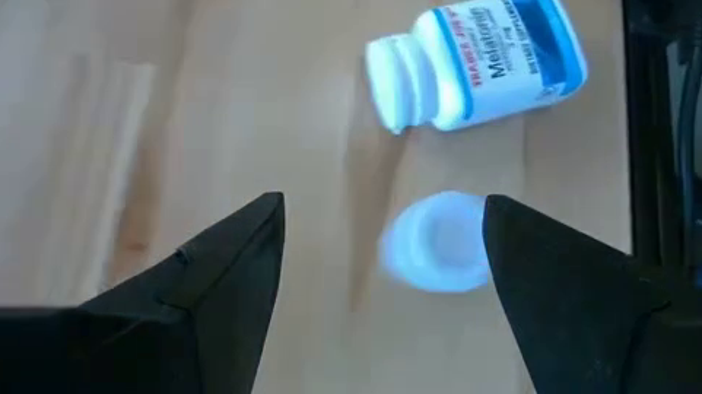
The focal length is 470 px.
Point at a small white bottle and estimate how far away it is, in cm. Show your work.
Location: (501, 60)
Opposite edges: (460, 3), (489, 120)
Span in pixels = √((489 − 460)² + (120 − 3)²) = 121 px
Actual span ≈ 5.0 cm
Depth = focal length × actual span ÷ span in pixels = 470 × 5.0 ÷ 121 = 19.4 cm
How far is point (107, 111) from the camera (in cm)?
21.7
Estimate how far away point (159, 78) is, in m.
0.222
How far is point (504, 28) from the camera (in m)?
0.193
